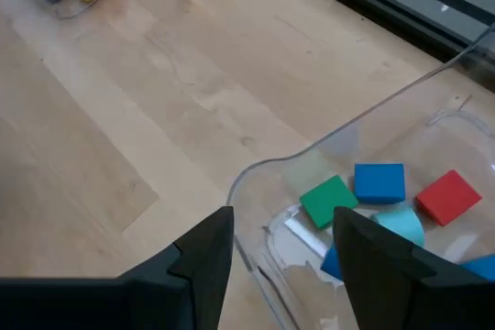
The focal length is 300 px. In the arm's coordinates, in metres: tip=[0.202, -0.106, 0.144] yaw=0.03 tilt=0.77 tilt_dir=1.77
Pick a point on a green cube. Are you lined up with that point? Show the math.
Green cube: at (330, 195)
Where the gripper would land if lowered vertically: (298, 260)
Error right in the picture ≈ 0.028 m
Error up in the picture ≈ 0.048 m
Picture right, in the arm's axes = (cos(yaw), sin(yaw)) = (cos(0.03), sin(0.03)) = (1.000, 0.030)
Picture up, in the arm's axes = (-sin(yaw), cos(yaw)) = (-0.030, 1.000)
Move = error right * picture right + error up * picture up = 0.028 * (1.000, 0.030) + 0.048 * (-0.030, 1.000) = (0.027, 0.049) m
New position = tip + move = (0.202, -0.106) + (0.027, 0.049) = (0.229, -0.057) m
Length of the move = sqrt(0.027^2 + 0.049^2) = 0.056 m
Lined up (within 0.02 m)? 0.056 >= 0.02, so no
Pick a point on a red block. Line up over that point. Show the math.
Red block: at (448, 197)
Where the gripper would land if lowered vertically: (298, 260)
Error right in the picture ≈ 0.119 m
Error up in the picture ≈ 0.043 m
Picture right, in the arm's axes = (cos(yaw), sin(yaw)) = (cos(0.03), sin(0.03)) = (1.000, 0.030)
Picture up, in the arm's axes = (-sin(yaw), cos(yaw)) = (-0.030, 1.000)
Move = error right * picture right + error up * picture up = 0.119 * (1.000, 0.030) + 0.043 * (-0.030, 1.000) = (0.118, 0.047) m
New position = tip + move = (0.202, -0.106) + (0.118, 0.047) = (0.320, -0.059) m
Length of the move = sqrt(0.118^2 + 0.047^2) = 0.127 m
Lined up to begin with (within 0.02 m)? 0.127 >= 0.02, so no
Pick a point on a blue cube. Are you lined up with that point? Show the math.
Blue cube: at (379, 178)
Where the gripper would land if lowered vertically: (298, 260)
Error right in the picture ≈ 0.069 m
Error up in the picture ≈ 0.061 m
Picture right, in the arm's axes = (cos(yaw), sin(yaw)) = (cos(0.03), sin(0.03)) = (1.000, 0.030)
Picture up, in the arm's axes = (-sin(yaw), cos(yaw)) = (-0.030, 1.000)
Move = error right * picture right + error up * picture up = 0.069 * (1.000, 0.030) + 0.061 * (-0.030, 1.000) = (0.067, 0.063) m
New position = tip + move = (0.202, -0.106) + (0.067, 0.063) = (0.269, -0.043) m
Length of the move = sqrt(0.067^2 + 0.063^2) = 0.092 m
Lined up (within 0.02 m)? 0.092 >= 0.02, so no
